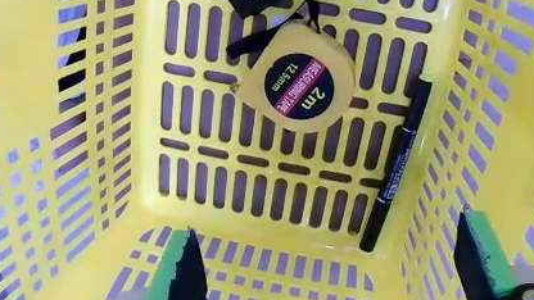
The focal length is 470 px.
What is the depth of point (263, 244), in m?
0.314
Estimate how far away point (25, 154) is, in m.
0.195
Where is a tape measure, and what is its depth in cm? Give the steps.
Position in the image: (299, 85)
Endpoints: (275, 121), (334, 39)
Size in the image = sqrt((334 - 275)^2 + (121 - 39)^2) = 101 px
True size ≈ 5.8 cm
Distance = focal length * true size / size in the image = 470 * 5.8 / 101 = 27.0 cm
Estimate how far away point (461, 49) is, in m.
0.250
